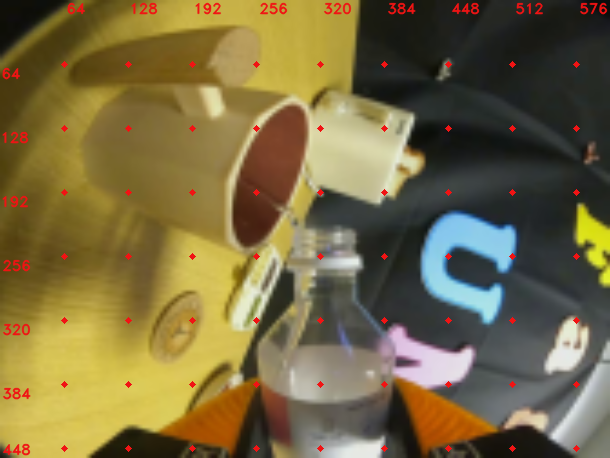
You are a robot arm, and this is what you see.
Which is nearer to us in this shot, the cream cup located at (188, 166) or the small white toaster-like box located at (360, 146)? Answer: cream cup
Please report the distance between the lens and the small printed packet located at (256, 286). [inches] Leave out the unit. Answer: 15.9
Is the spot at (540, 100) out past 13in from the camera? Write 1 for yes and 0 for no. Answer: 1
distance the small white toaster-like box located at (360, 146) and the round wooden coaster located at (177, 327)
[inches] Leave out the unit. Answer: 14.1
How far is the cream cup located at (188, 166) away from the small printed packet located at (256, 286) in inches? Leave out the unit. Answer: 13.6
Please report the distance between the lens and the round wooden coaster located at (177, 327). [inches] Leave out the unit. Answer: 9.4
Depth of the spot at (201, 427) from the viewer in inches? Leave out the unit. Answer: 3.0
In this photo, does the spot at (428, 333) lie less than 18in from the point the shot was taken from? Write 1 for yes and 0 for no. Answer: 0
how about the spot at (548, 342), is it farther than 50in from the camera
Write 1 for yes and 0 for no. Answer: 0
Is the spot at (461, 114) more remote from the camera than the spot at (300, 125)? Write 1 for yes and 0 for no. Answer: 1
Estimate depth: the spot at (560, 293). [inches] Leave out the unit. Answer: 25.5
